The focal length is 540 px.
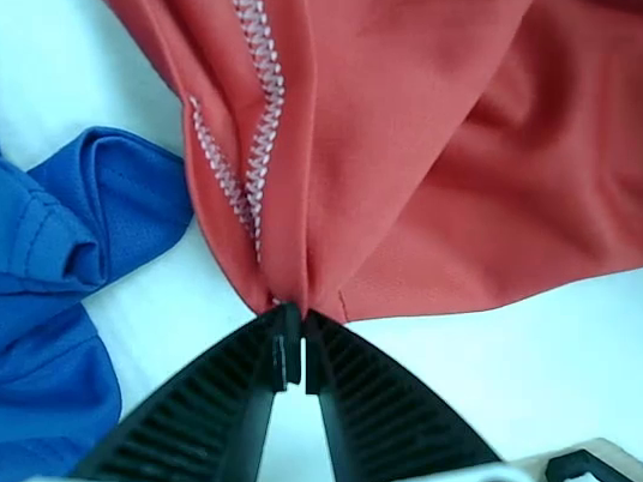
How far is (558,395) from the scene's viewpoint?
0.610 feet

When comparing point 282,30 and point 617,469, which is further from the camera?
point 617,469

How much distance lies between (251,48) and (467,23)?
0.057m

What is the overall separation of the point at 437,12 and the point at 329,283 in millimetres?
78

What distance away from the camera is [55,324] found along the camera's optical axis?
0.169 meters

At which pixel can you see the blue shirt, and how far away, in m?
(31, 306), 0.154 m

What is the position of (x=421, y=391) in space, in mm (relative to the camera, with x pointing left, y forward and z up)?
(-18, 98, -27)

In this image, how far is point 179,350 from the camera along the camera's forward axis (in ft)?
0.604

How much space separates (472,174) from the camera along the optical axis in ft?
0.518

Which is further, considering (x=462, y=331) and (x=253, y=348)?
(x=462, y=331)

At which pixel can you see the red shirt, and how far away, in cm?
(426, 139), 14.9 cm

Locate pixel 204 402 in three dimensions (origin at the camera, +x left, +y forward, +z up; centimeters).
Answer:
(2.1, 9.7, -2.9)

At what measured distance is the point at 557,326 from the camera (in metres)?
0.177

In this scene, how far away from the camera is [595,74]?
0.150 m

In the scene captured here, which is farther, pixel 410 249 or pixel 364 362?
pixel 410 249

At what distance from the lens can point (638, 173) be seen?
0.157m

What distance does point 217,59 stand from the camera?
14.3cm

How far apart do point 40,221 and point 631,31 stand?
16.6 centimetres
